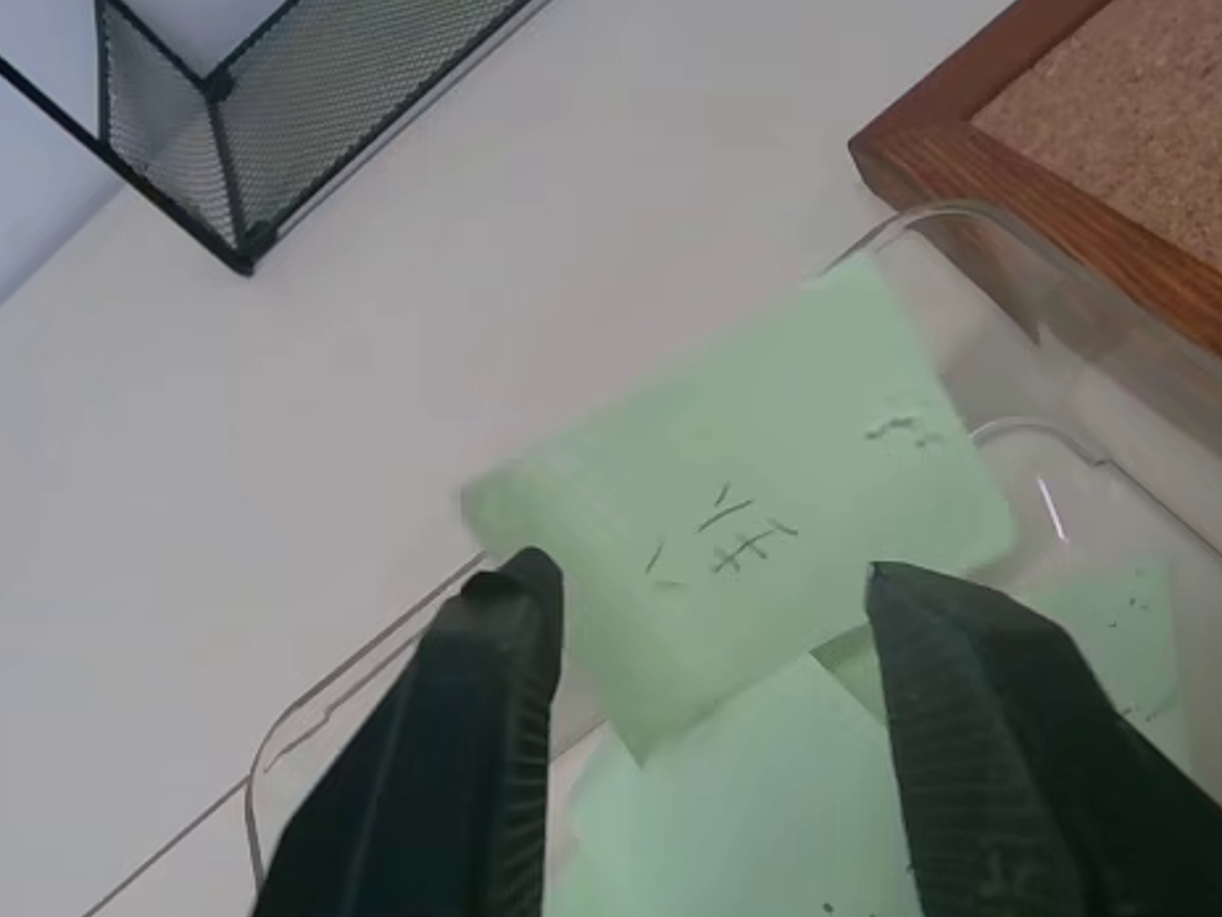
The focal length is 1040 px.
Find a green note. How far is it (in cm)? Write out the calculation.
Position in the image: (715, 515)
Edges: (664, 378), (820, 641)
Span in the image = sqrt((820 - 664)^2 + (641 - 378)^2) = 306 px
True span: about 5.2 cm
Depth = focal length * true span / span in the image = 1040 * 5.2 / 306 = 17.7 cm
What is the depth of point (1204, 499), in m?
0.16
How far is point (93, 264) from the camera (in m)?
0.48
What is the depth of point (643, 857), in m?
0.17
